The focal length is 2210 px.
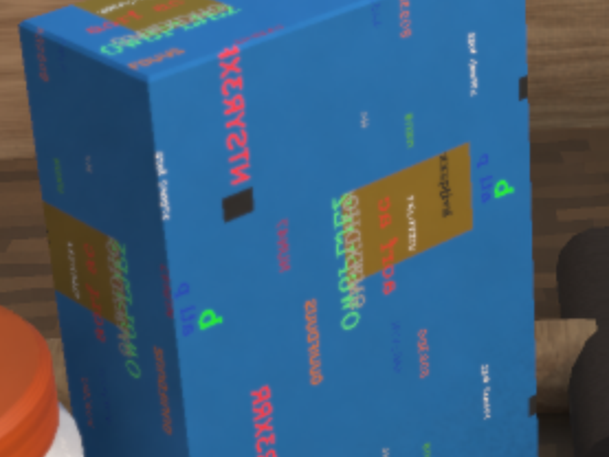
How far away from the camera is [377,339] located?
1.417 feet

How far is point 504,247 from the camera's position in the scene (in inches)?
17.62

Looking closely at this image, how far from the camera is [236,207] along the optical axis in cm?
39.8

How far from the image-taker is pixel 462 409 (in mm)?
455

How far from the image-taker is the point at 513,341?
18.05 inches

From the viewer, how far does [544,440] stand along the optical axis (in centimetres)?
57.9
